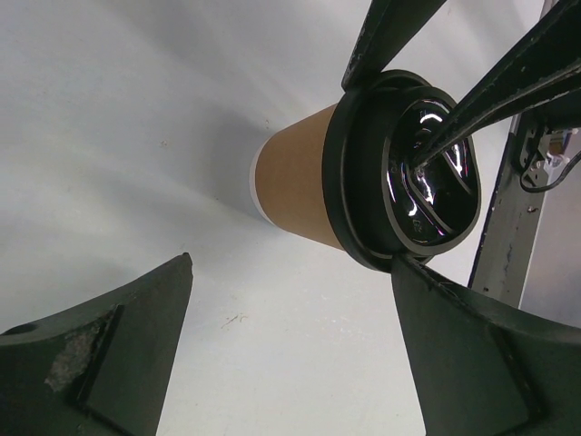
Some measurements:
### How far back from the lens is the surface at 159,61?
18.1 cm.

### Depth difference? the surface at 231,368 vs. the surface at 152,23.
3.5 cm.

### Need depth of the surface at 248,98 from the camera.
21.2 cm.

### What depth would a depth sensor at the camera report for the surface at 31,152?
15.2 cm.

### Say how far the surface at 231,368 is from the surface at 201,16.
20.2 cm.

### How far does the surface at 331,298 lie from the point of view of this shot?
25.8 cm.

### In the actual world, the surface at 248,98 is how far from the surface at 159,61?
5.3 cm.

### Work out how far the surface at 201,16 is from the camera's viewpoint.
19.3 cm.

